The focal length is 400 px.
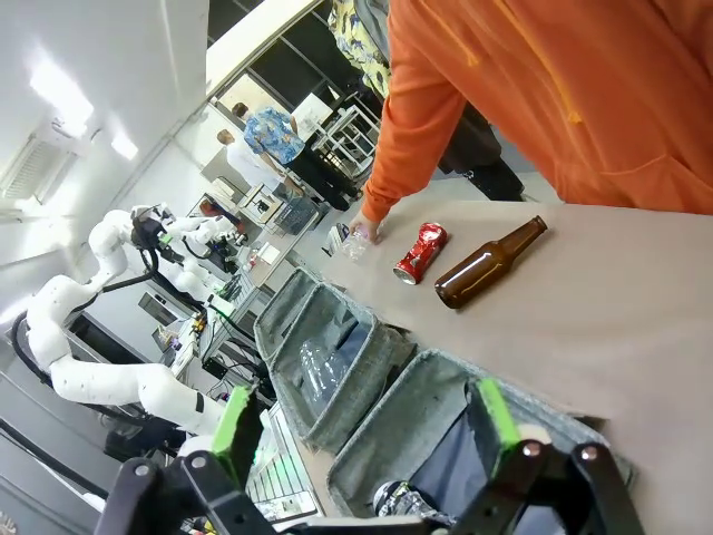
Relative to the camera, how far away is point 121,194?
488.9 centimetres

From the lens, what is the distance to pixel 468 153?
1.54 meters

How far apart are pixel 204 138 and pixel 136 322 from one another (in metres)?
2.85

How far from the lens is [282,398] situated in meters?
0.71

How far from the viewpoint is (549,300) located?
480 mm

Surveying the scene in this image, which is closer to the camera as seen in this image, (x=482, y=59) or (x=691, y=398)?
(x=691, y=398)

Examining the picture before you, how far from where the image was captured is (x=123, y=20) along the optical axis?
6.711ft

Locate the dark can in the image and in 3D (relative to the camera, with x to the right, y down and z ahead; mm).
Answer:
(407, 503), at (53, 242, 382)

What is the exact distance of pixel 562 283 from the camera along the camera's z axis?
1.575 ft

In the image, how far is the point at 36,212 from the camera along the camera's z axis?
250.4 cm

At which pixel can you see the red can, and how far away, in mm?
[420,252], 757 mm

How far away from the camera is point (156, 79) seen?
10.981 ft

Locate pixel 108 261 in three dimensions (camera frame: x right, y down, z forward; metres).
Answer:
(-0.780, -0.047, 1.098)

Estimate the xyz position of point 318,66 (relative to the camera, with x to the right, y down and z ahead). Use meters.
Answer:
(-0.586, -3.121, 5.425)

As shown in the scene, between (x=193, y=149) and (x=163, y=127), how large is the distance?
647 mm

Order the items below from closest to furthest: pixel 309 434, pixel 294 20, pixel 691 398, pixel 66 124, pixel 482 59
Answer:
pixel 691 398 → pixel 482 59 → pixel 309 434 → pixel 66 124 → pixel 294 20

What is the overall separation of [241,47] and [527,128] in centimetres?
570.2

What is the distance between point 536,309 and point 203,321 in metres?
2.55

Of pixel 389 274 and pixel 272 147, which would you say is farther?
pixel 272 147

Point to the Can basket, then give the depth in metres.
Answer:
[446, 373], 0.478 metres
